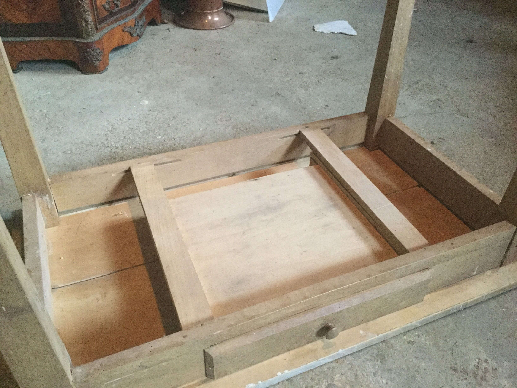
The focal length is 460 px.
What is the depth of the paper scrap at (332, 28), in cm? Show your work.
Edges: (313, 27), (355, 31)
Real size ≈ 26.0 cm
Size in pixels = √((355 − 313)² + (31 − 27)²) = 42 px
Distance from the camera = focal length × real size / size in pixels = 460 × 26.0 / 42 = 284.8 cm
